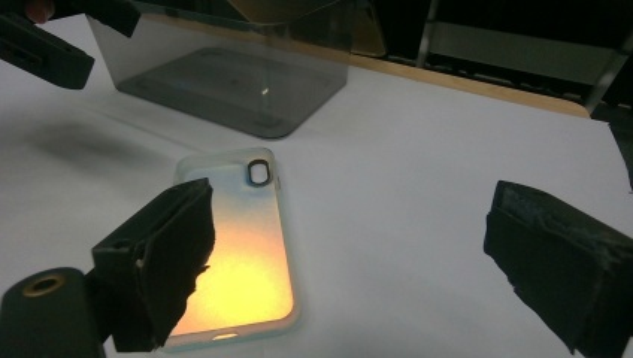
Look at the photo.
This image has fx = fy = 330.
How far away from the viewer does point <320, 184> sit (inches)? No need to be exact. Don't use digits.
Ten inches
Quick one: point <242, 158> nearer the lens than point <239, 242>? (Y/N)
N
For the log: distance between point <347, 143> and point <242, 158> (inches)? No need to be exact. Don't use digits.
Four inches
